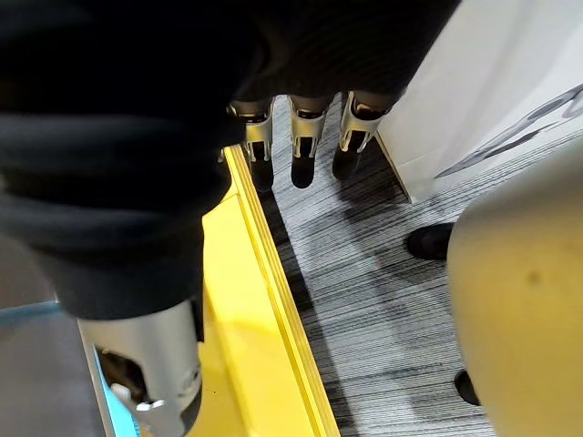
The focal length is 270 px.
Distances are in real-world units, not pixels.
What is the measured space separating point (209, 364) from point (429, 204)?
501mm

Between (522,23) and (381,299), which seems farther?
(381,299)

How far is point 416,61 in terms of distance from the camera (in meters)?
0.068

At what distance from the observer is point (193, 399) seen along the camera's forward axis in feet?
0.307

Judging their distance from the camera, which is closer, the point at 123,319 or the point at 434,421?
the point at 123,319

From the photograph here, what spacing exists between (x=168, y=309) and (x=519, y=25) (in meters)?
0.165

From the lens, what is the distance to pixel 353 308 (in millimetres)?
597

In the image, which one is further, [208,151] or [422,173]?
[422,173]

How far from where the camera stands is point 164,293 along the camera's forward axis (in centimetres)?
6.7

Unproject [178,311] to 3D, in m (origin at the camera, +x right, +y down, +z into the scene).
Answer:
(-0.027, 0.021, 0.072)

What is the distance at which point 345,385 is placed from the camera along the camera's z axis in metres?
0.618

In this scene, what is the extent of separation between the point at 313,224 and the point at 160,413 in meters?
0.558

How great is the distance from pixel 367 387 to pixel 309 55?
0.678 m

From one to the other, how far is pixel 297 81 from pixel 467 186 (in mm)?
525

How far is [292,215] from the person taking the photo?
65.1 cm

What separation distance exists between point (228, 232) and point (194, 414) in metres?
0.393

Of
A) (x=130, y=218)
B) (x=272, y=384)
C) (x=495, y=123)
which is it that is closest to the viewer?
(x=130, y=218)

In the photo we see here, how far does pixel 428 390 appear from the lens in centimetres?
54.6

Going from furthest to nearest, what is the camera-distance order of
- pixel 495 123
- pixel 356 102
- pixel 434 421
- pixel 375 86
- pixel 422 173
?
pixel 434 421
pixel 422 173
pixel 495 123
pixel 356 102
pixel 375 86

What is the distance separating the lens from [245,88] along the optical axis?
0.199 feet

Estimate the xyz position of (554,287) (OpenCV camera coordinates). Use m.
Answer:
(0.128, 0.027, 0.129)

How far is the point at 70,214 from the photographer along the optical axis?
5.1 centimetres

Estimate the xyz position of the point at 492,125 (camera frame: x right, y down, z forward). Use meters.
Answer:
(0.165, -0.084, 0.217)
